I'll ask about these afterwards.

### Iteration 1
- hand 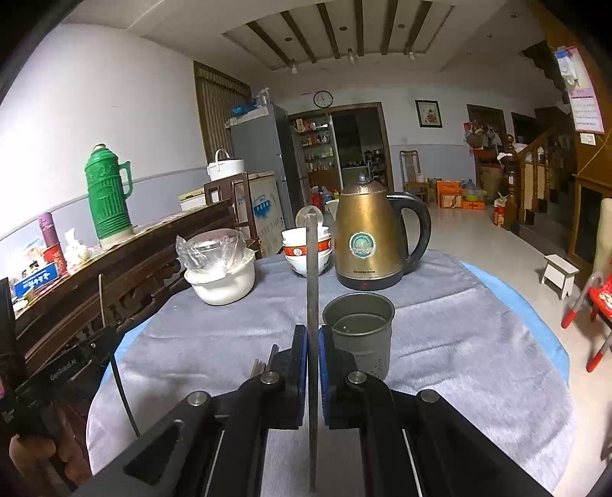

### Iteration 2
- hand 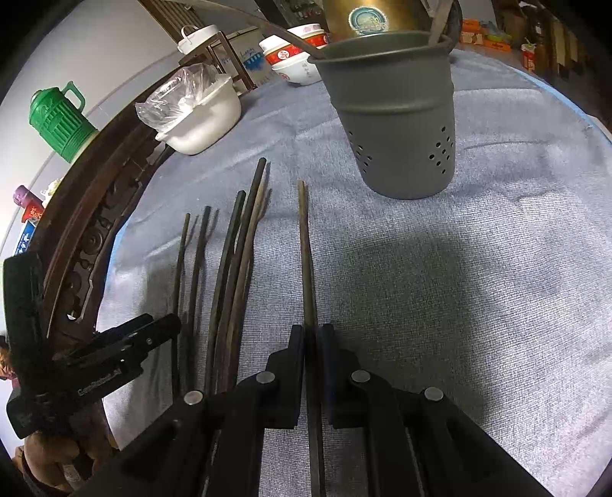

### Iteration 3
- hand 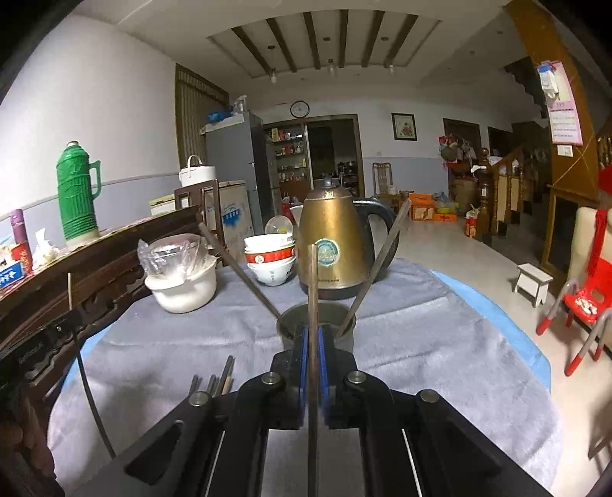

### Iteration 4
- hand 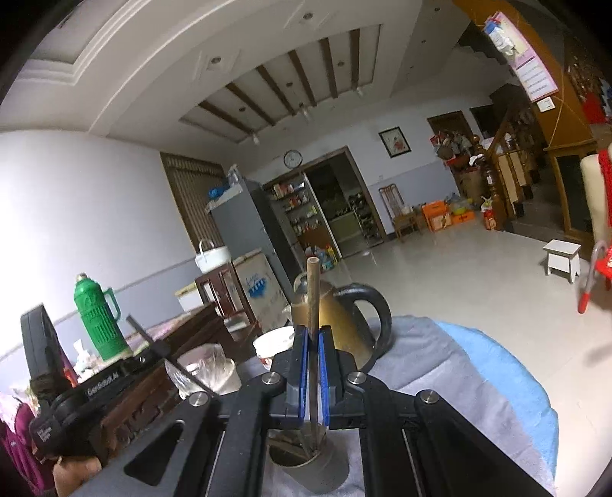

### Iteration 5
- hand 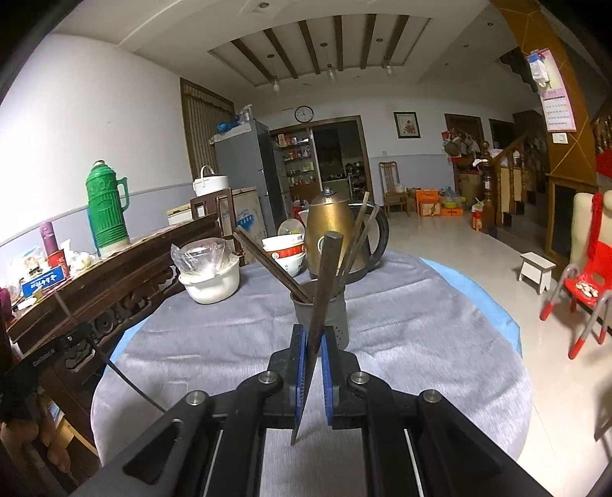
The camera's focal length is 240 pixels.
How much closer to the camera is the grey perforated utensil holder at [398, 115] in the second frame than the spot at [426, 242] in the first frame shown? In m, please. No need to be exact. 0.36 m
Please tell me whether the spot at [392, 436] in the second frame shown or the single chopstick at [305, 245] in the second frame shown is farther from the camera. The single chopstick at [305, 245] in the second frame shown
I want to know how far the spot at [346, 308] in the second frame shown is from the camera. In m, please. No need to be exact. Roughly 0.13 m
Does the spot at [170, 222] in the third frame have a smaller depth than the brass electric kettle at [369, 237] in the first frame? No
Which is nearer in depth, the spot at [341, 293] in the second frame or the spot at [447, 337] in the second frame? The spot at [447, 337] in the second frame
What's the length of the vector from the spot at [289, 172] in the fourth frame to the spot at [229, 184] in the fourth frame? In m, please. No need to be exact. Roughly 1.84 m
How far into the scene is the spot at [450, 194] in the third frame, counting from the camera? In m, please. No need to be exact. Roughly 4.11 m
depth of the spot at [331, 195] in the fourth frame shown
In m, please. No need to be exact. Roughly 4.78 m
